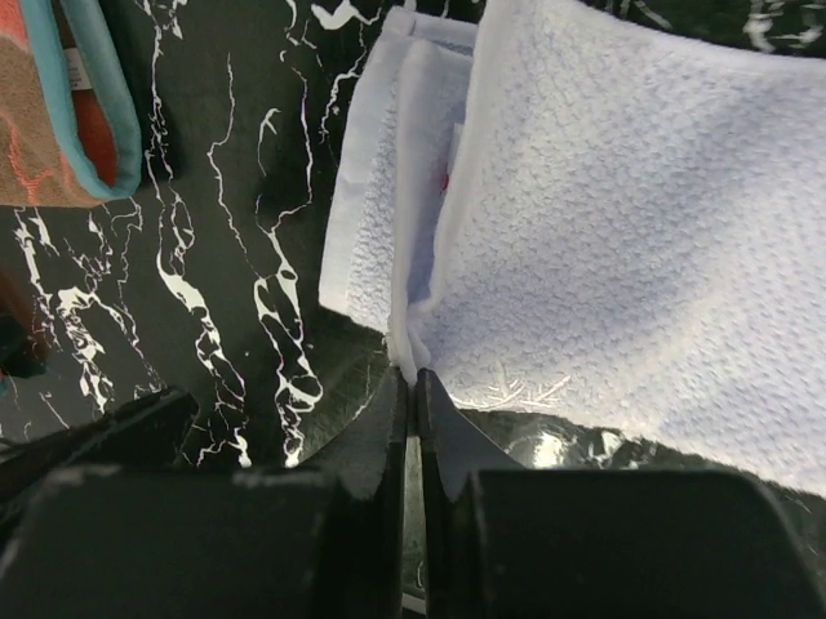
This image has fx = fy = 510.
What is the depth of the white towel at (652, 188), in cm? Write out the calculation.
Actual size ≈ 12.4 cm
Edge pixels: (595, 425), (689, 42)
Size in pixels = √((689 - 595)² + (425 - 42)²) = 394 px
Depth = focal length × actual size / size in pixels = 510 × 12.4 / 394 = 16.1 cm
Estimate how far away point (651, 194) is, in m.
0.15
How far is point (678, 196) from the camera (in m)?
0.15
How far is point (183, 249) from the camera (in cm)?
24.1
